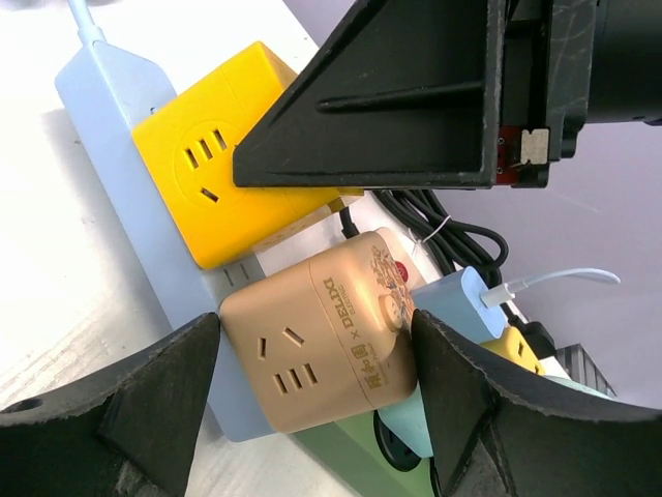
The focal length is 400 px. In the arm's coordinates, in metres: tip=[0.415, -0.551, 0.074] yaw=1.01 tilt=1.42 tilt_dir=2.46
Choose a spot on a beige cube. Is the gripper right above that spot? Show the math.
Beige cube: at (301, 367)
Where the gripper would land: (315, 318)
Gap right in the picture ≈ -0.007 m
Gap up in the picture ≈ -0.020 m
Picture right, in the arm's axes = (cos(yaw), sin(yaw)) = (cos(1.01), sin(1.01)) = (0.532, 0.847)
Picture up, in the arm's axes = (-sin(yaw), cos(yaw)) = (-0.847, 0.532)
Move = gap right · picture right + gap up · picture up = -0.007 · (0.532, 0.847) + (-0.020) · (-0.847, 0.532) = (0.013, -0.017) m
New position = tip + move = (0.415, -0.551) + (0.013, -0.017) = (0.428, -0.568) m
Length of the move = √(0.013² + (-0.017)²) = 0.021 m
Lined up (within 0.02 m)? 0.021 ≥ 0.02, so no
